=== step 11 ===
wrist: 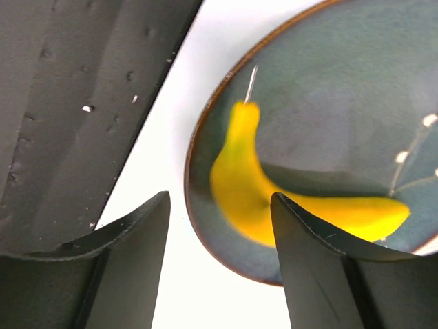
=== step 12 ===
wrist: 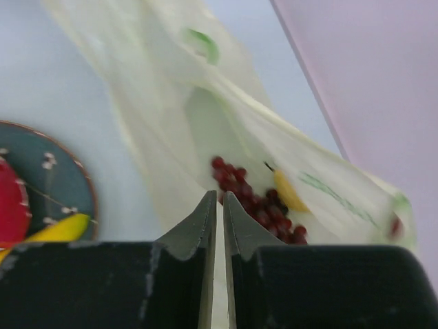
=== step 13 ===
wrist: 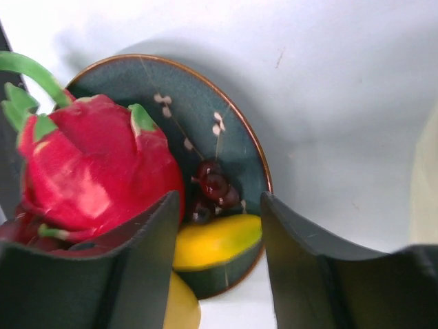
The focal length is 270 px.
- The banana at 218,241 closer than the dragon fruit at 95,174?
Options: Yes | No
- No
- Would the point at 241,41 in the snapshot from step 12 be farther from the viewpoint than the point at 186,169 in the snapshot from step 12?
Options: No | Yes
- Yes
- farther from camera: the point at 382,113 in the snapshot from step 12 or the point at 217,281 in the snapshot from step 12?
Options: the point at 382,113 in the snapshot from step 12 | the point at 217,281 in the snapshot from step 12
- the point at 382,113 in the snapshot from step 12
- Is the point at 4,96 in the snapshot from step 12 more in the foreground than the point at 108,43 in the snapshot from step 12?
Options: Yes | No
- Yes
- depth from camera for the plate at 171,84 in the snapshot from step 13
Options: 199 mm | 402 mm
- 199 mm
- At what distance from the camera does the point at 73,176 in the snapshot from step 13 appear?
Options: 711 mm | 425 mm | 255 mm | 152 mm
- 152 mm
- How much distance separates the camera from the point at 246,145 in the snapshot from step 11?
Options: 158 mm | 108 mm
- 158 mm
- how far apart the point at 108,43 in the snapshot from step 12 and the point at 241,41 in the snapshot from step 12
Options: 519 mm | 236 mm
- 236 mm
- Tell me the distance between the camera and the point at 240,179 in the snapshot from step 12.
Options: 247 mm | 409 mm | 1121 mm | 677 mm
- 409 mm
